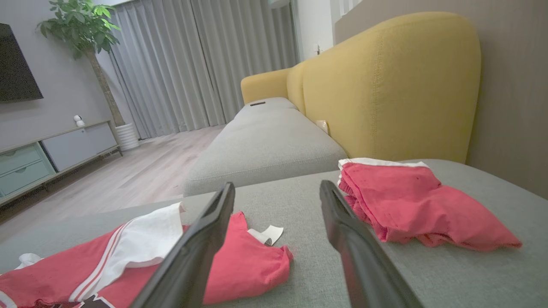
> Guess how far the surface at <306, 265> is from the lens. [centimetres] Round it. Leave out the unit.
23
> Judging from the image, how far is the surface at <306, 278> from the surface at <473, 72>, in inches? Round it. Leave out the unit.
26
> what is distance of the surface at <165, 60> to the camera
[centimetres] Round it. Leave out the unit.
339
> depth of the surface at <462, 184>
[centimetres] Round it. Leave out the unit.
34
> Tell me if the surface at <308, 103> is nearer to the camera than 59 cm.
no
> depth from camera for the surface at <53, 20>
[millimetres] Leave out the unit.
2303
